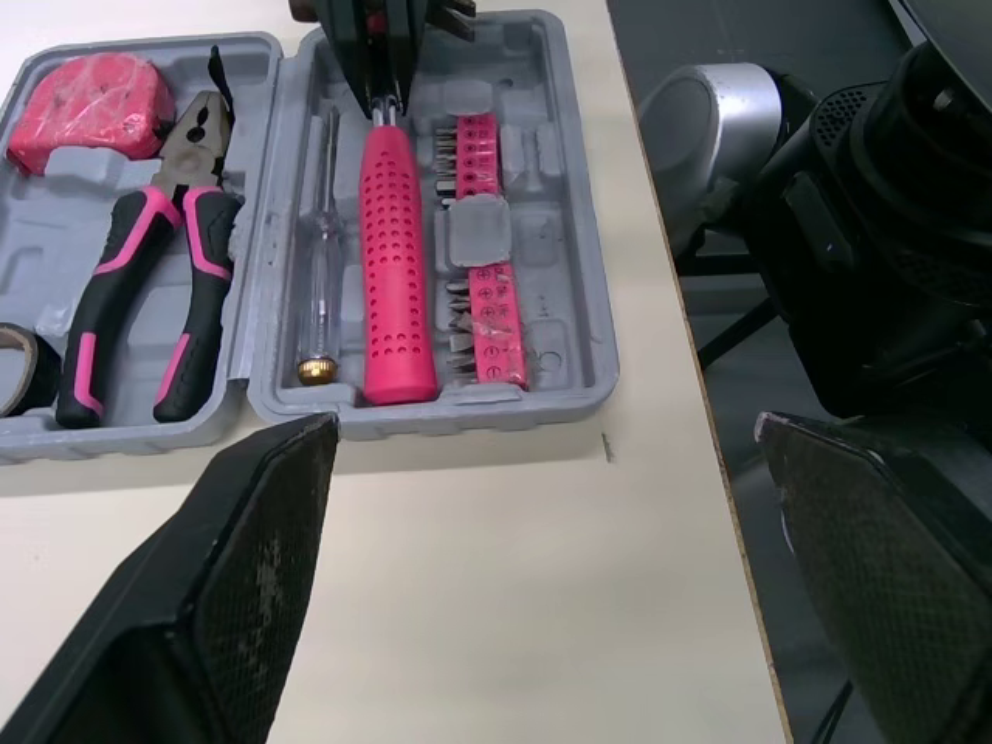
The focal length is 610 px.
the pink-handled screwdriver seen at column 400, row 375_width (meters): 0.021
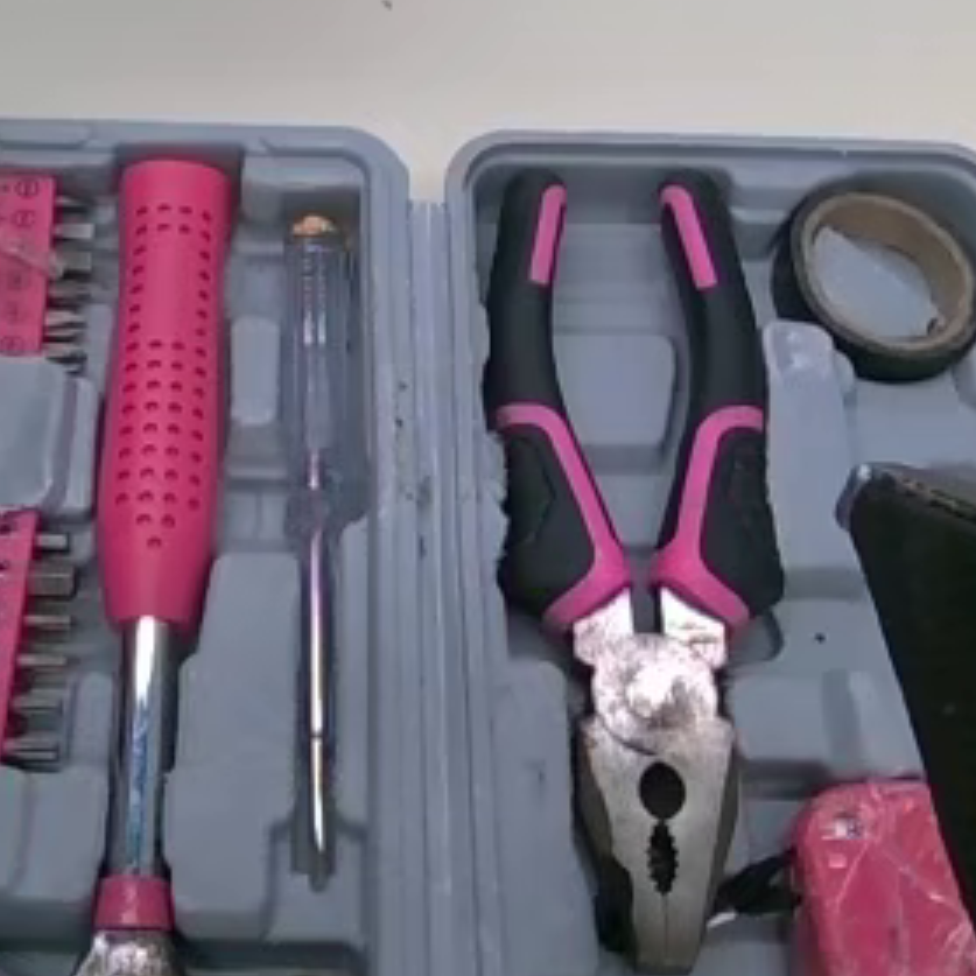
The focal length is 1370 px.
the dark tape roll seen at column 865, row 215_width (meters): 0.042
